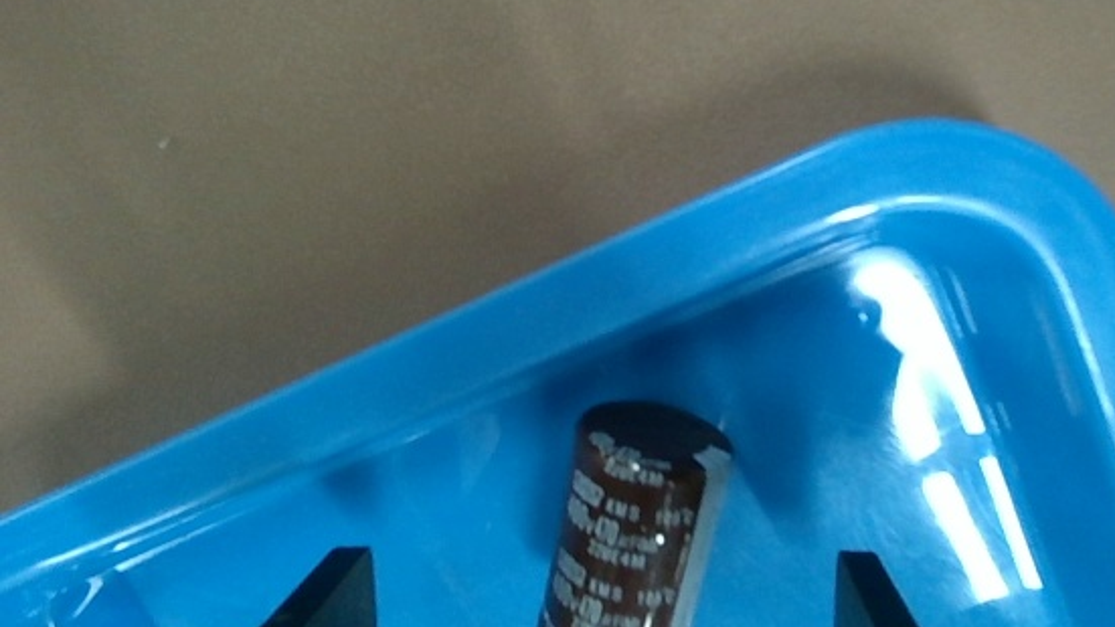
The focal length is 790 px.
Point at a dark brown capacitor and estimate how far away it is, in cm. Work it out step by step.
Position in the image: (650, 472)
Opposite edges: (563, 527), (705, 561)
Apparent size = √((705 - 563)² + (561 - 527)²) = 146 px
Actual size ≈ 2.6 cm
Distance from the camera = focal length · actual size / apparent size = 790 · 2.6 / 146 = 14.1 cm
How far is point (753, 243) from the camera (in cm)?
11.9
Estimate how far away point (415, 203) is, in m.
0.153
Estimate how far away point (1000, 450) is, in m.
0.156
